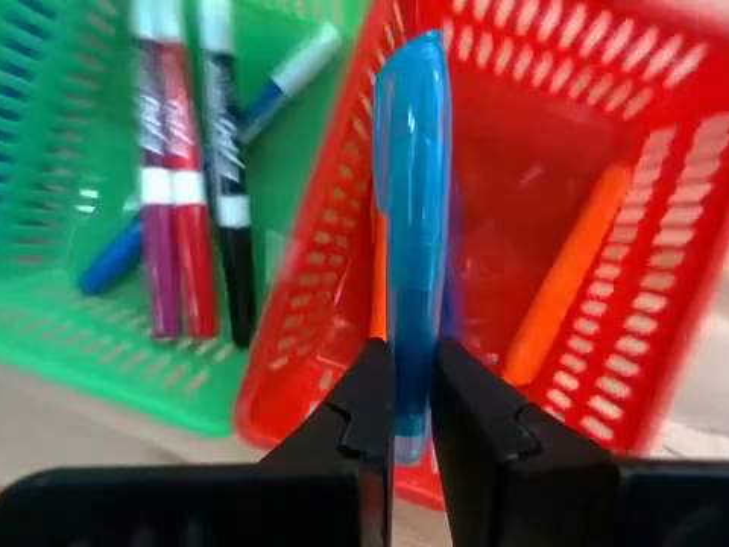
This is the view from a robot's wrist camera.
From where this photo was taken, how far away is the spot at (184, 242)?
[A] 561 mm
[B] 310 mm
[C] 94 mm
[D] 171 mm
D
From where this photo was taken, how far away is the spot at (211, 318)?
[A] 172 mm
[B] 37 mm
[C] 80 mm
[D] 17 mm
A
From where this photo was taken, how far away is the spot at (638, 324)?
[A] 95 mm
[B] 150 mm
B
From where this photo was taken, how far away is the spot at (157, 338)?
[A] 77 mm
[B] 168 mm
B
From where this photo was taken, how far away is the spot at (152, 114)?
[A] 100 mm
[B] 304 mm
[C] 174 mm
C
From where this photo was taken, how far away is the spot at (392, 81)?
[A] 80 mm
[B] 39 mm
A
